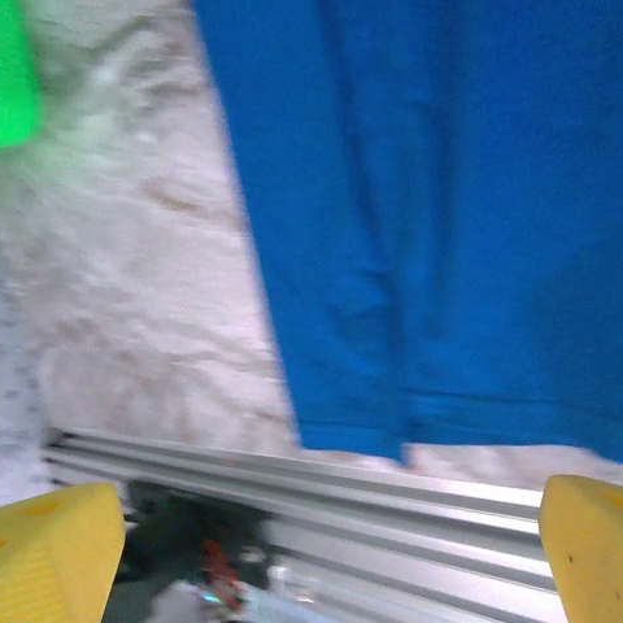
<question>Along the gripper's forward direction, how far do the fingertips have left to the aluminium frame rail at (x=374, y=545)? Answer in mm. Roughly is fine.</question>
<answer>167 mm</answer>
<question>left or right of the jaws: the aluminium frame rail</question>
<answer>right</answer>
